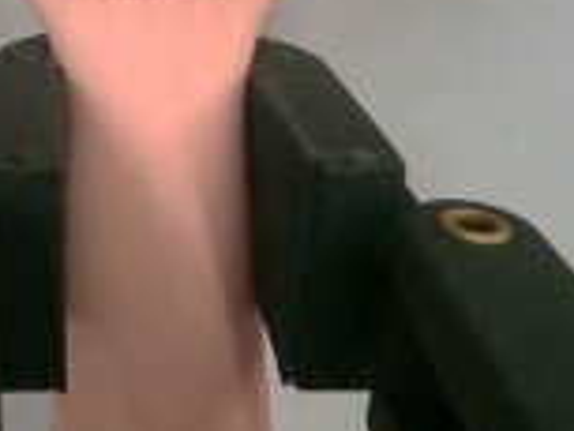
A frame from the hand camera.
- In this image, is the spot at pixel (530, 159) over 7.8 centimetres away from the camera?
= yes
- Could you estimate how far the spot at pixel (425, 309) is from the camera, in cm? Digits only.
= 7.4
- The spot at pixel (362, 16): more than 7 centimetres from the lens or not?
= yes
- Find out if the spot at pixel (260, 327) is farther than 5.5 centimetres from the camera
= yes
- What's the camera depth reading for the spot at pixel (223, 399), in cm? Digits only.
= 9.2
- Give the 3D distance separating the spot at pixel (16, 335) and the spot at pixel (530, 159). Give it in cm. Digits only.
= 10.6
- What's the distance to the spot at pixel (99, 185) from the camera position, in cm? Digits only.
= 8.9
